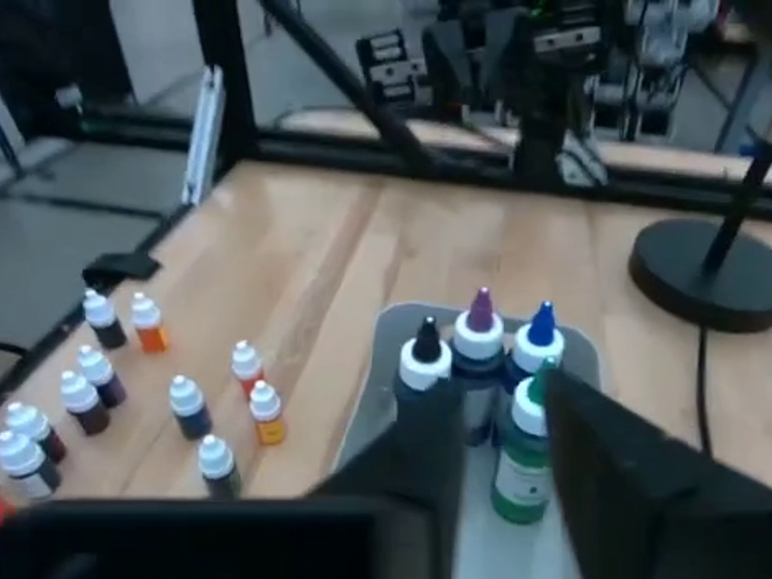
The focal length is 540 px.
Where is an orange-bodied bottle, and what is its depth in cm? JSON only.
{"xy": [148, 328], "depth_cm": 38.8}
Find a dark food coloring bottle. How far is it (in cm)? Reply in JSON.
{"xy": [478, 354], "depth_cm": 29.9}
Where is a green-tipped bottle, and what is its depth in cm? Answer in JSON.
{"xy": [522, 486], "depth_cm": 28.6}
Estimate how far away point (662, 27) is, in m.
1.89
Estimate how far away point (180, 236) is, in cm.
52.2
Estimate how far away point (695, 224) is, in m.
0.56
